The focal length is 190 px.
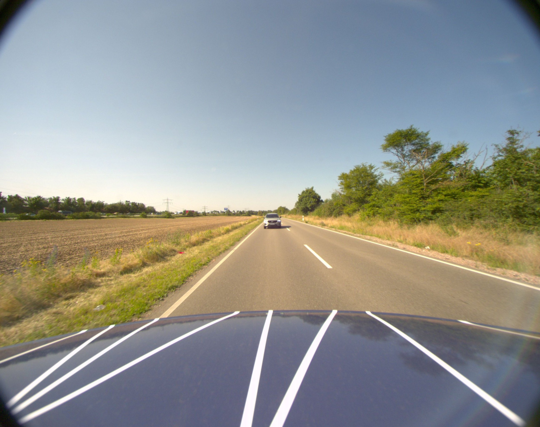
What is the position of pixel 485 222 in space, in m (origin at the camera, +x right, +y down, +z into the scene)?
(8.61, 0.27, 7.60)

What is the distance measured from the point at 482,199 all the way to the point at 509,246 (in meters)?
3.81

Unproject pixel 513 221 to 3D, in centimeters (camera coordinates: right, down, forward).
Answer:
(929, 21, 728)

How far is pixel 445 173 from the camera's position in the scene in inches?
422

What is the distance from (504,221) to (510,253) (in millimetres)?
3070

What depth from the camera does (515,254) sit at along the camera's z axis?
5337 mm

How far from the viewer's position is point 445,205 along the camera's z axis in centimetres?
1014

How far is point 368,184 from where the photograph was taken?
836 inches

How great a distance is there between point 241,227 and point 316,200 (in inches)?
1076

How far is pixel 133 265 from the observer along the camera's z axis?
6153 millimetres

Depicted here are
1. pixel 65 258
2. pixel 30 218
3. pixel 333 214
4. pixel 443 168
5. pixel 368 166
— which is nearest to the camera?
pixel 65 258

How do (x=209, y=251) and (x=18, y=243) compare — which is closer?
(x=209, y=251)

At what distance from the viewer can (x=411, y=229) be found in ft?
34.9

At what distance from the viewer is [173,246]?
9.63 m

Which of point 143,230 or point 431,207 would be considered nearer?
point 431,207

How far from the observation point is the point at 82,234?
19.0 m

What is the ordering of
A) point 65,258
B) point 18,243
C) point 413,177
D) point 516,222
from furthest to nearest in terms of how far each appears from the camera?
point 18,243 > point 413,177 > point 65,258 > point 516,222

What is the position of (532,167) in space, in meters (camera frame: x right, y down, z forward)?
(9.78, -1.78, 7.10)

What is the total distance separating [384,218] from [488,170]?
238 inches

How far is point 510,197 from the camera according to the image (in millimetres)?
7148

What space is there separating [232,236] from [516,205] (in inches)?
557

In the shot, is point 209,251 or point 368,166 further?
point 368,166

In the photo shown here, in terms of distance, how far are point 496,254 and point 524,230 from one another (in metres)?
2.39
